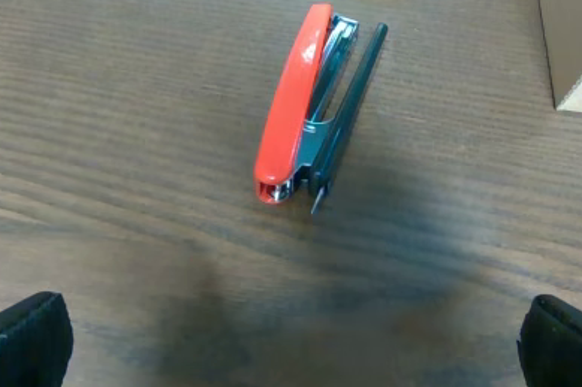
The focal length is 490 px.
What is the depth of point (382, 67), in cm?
24.1
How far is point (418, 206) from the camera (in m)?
0.203
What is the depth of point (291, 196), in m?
0.204
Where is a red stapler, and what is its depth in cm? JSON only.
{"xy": [304, 142], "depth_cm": 19.7}
